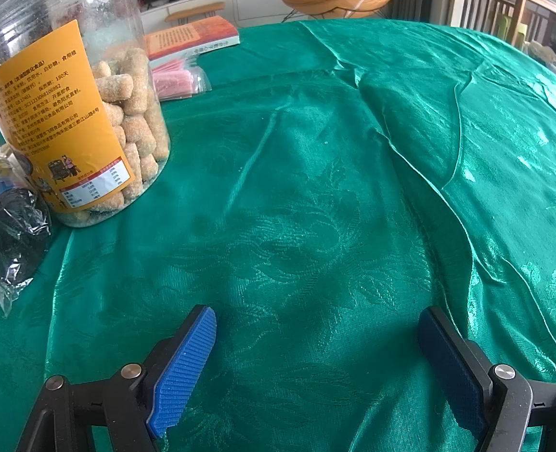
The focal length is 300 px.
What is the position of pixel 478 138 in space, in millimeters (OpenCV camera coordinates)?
(150, -69, 182)

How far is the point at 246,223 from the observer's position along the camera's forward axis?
152 millimetres

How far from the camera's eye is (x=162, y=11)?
196.0 cm

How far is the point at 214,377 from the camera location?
105mm

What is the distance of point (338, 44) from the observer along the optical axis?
1.054ft

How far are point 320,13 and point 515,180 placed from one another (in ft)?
5.817

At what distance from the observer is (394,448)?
0.079 m

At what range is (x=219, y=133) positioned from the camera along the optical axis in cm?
20.8

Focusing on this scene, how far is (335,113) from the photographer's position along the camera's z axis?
209 millimetres

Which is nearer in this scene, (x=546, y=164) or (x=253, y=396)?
(x=253, y=396)

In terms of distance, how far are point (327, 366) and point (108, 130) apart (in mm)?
154

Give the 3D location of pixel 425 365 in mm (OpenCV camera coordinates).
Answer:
(56, 55, 97)

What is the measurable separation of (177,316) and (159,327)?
10 mm

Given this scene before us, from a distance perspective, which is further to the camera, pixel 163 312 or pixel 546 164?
pixel 546 164

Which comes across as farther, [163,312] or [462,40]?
[462,40]

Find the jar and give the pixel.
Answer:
(73, 103)

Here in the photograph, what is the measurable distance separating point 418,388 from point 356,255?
0.066 metres

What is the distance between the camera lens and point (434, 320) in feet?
0.299
